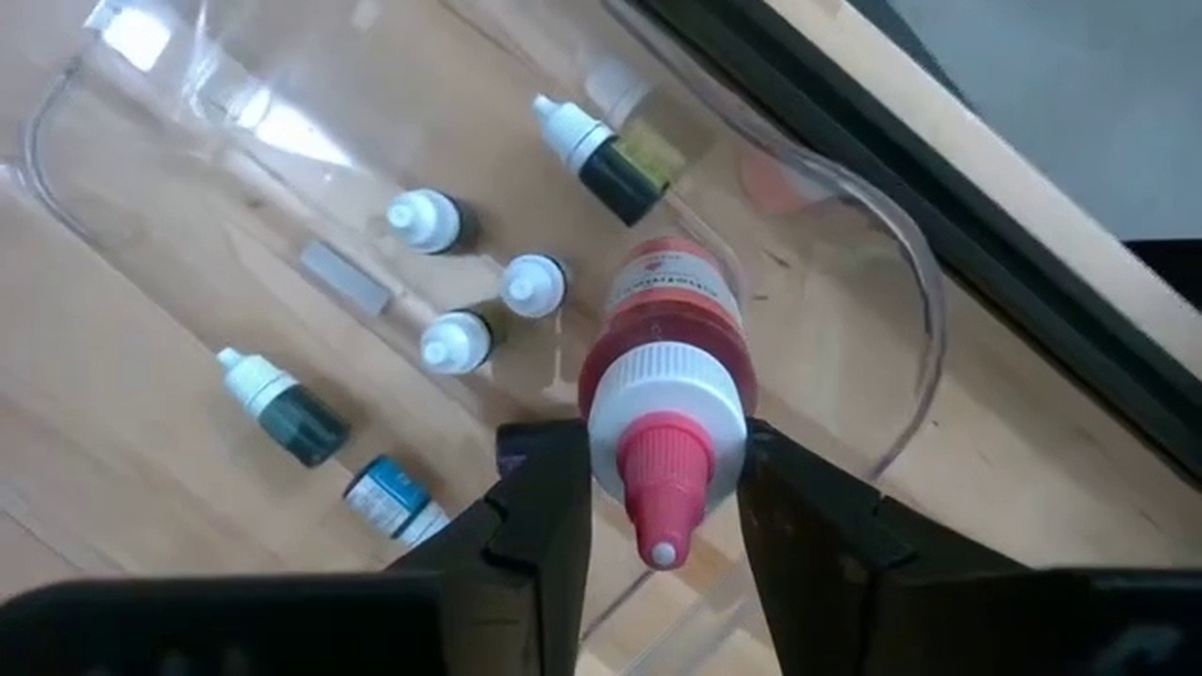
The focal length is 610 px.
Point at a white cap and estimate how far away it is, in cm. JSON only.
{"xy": [532, 280], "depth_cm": 17.1}
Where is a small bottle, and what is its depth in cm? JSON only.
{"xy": [307, 429], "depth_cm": 19.3}
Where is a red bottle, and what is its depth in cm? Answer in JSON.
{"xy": [669, 374], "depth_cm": 10.1}
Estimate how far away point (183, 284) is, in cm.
21.0
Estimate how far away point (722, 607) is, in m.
0.22
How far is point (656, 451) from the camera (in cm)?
9.5
